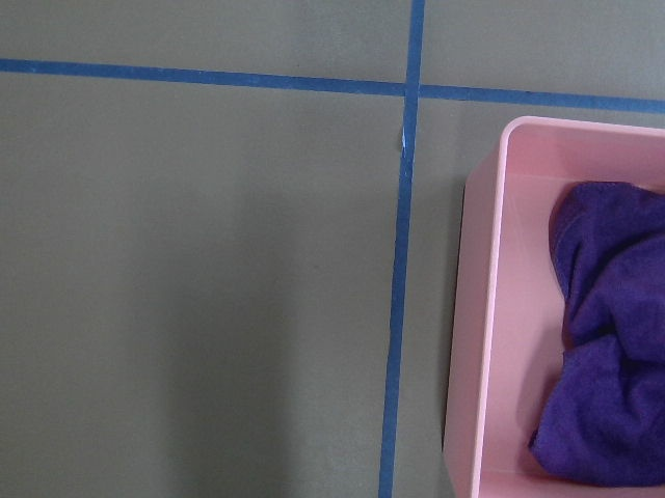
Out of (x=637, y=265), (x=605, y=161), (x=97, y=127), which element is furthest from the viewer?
(x=97, y=127)

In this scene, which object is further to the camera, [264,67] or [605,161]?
[264,67]

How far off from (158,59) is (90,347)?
22.4 centimetres

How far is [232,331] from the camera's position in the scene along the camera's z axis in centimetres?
36.1

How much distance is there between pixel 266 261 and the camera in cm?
36.2

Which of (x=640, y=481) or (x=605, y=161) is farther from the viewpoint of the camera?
(x=640, y=481)

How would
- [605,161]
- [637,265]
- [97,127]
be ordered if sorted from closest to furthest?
1. [605,161]
2. [637,265]
3. [97,127]

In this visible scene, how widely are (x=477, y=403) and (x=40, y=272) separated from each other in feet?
1.061

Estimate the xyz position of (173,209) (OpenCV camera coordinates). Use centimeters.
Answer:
(-12.1, -2.9, 36.3)

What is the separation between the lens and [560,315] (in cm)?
35.9

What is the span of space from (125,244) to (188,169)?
0.074 metres

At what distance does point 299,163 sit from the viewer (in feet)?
1.194

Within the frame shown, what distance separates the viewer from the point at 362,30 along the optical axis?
0.366 meters

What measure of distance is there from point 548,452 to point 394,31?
0.332 metres

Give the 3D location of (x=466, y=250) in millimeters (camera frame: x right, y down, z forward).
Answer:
(92, 2, 335)

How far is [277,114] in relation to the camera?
365 millimetres

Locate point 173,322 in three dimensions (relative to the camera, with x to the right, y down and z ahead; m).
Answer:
(-0.121, 0.056, 0.361)

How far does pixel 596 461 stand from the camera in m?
0.347

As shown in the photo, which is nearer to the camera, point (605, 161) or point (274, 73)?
point (605, 161)

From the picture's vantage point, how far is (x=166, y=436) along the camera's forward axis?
1.179 feet

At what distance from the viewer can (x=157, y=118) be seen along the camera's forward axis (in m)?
0.365

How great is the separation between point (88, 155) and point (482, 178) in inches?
11.31

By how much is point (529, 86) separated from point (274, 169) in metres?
0.203
